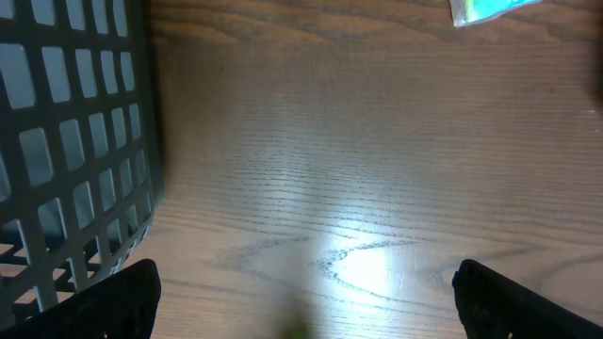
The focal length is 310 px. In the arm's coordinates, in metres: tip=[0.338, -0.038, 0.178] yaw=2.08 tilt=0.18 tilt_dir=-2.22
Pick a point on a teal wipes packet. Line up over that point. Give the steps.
Teal wipes packet: at (465, 18)
Where the gripper would land: (318, 147)
Offset right in the image ≈ 0.100 m
Offset up in the image ≈ 0.100 m
Image right, in the arm's axes = (cos(yaw), sin(yaw)) = (cos(2.08), sin(2.08)) = (-0.487, 0.873)
Image up, in the arm's axes = (-sin(yaw), cos(yaw)) = (-0.873, -0.487)
Move = offset right * image right + offset up * image up = 0.100 * (-0.487, 0.873) + 0.100 * (-0.873, -0.487) = (-0.136, 0.039) m
Goal = tip + move = (0.338, -0.038) + (-0.136, 0.039) = (0.202, 0.001) m
Distance to move = sqrt((-0.136)^2 + 0.039^2) = 0.141 m
Lined up before the move (within 0.02 m)? 0.141 >= 0.02, so no
